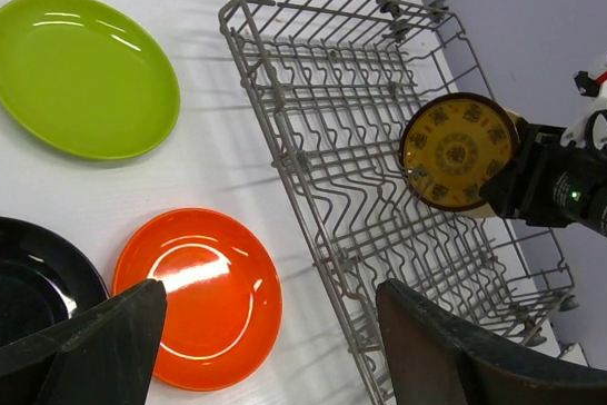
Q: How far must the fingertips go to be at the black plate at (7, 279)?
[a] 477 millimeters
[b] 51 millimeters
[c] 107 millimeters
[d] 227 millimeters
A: d
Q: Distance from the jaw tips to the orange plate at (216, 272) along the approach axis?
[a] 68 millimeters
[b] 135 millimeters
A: b
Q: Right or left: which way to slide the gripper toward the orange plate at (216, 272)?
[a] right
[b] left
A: b
